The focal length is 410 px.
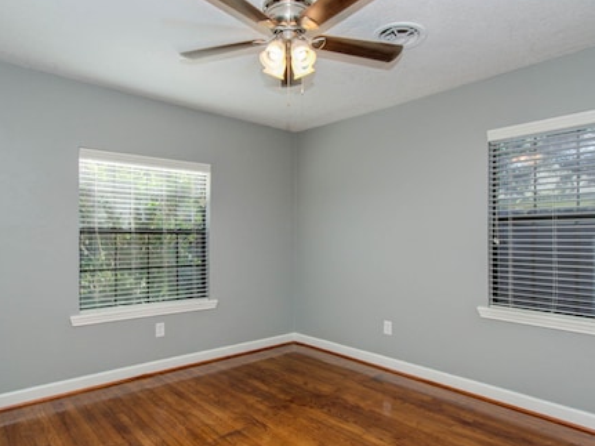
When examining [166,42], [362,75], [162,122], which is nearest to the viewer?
[166,42]

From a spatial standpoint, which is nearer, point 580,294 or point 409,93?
point 580,294

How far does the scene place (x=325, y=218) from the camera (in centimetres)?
465

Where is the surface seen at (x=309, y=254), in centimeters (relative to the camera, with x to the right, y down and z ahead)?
(13, 37, 482)

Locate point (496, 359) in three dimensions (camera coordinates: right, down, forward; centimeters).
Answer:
(153, 106, 328)

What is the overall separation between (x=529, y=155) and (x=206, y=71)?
8.23 ft

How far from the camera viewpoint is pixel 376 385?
11.6 ft

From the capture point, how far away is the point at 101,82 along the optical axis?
10.9 ft

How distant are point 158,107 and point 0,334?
228 centimetres

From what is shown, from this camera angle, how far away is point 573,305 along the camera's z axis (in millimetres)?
2957

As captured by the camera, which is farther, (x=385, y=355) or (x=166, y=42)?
(x=385, y=355)

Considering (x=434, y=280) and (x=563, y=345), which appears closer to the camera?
(x=563, y=345)

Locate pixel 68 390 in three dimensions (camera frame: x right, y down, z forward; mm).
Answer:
(-1837, 1336, 3179)

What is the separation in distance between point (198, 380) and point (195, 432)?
96cm

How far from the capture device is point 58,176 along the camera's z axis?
3187mm

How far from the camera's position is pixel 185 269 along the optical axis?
4.04m

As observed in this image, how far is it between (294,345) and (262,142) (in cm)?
236

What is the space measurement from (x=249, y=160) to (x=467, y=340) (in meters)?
2.76

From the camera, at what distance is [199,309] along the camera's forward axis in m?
4.05

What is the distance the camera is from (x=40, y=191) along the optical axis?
3.10 metres

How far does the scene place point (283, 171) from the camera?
16.1 feet

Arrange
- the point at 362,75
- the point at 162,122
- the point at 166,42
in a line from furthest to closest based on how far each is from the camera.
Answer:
the point at 162,122 > the point at 362,75 > the point at 166,42

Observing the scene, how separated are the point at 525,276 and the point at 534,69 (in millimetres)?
1527
